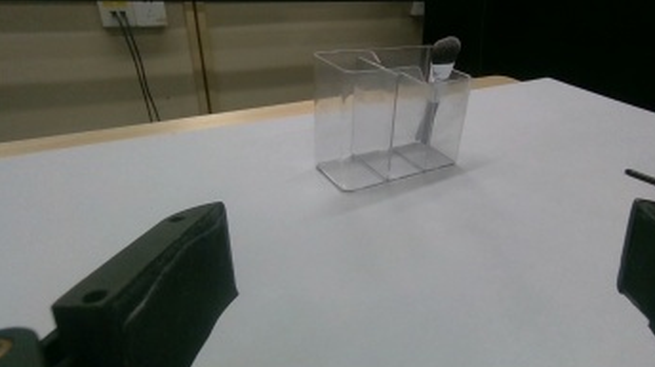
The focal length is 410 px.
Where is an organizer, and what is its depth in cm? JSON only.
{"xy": [389, 115], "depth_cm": 32.3}
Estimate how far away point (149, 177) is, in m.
0.335
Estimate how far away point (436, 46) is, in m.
0.311
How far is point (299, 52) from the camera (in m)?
1.598
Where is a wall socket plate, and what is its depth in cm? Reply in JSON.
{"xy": [145, 14], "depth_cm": 122.2}
